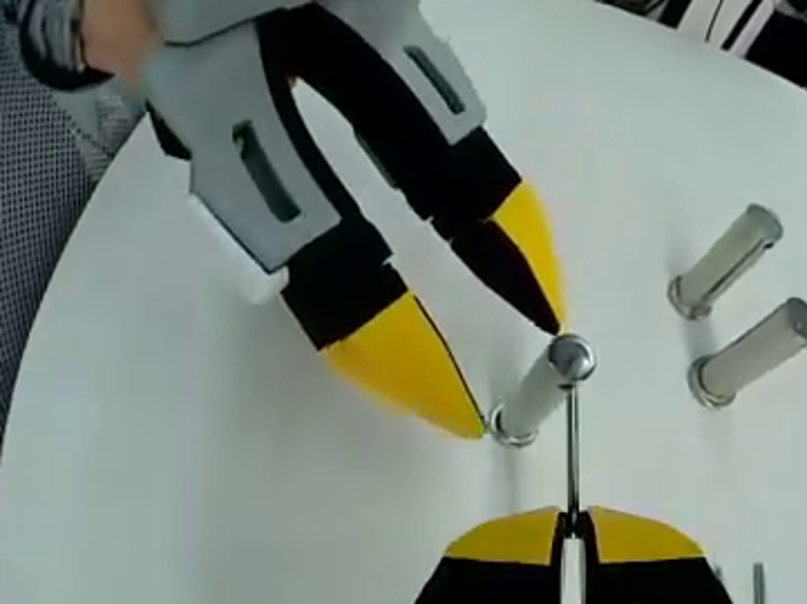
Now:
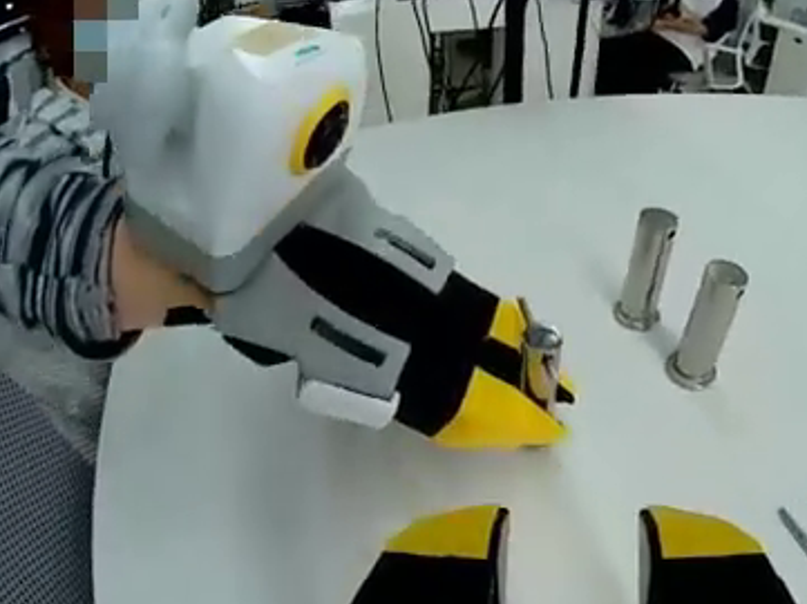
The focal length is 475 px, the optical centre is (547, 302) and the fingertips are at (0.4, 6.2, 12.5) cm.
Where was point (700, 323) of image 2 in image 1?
[748, 347]
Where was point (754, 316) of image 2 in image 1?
[799, 369]
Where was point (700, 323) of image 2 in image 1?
[749, 347]
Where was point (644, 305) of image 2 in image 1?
[703, 295]
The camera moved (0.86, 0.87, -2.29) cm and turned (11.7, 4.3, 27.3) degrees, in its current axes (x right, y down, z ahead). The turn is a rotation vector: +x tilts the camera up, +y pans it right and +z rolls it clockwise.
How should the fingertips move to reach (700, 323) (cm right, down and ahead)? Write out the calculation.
Same point in image 1: (748, 347)
Lens distortion: too large to triangulate
Depth by eye ≈ 20.4 cm
Right of the camera ≈ 6.8 cm
Down from the camera ≈ 1.0 cm
From the fingertips = (right, down, depth) - fingertips = (6.8, 1.0, 20.4) - (0.4, 6.2, 12.5) = (6.4, -5.2, 7.9) cm
Between the fingers? no
